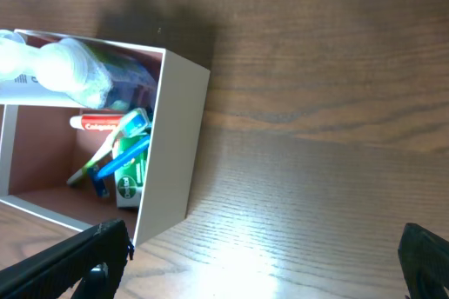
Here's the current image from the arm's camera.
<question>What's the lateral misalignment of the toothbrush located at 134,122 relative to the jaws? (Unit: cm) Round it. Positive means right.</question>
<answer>-14</answer>
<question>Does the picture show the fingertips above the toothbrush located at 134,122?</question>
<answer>no</answer>
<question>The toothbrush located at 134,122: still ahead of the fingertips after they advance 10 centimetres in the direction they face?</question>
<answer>yes</answer>
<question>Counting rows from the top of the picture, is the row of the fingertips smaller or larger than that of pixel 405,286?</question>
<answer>smaller</answer>
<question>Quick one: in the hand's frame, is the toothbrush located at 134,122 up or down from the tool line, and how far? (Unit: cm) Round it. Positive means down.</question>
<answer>4</answer>
